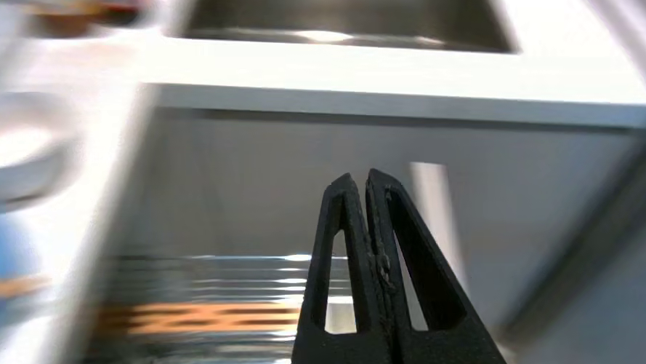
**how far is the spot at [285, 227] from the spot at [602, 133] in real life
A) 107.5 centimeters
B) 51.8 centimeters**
B

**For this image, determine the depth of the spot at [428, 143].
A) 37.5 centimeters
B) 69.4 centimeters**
B

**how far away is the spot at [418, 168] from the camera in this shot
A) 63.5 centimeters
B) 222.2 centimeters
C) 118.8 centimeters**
A

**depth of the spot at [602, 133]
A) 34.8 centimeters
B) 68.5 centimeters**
B

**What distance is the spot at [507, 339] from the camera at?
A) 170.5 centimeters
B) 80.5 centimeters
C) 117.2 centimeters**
C

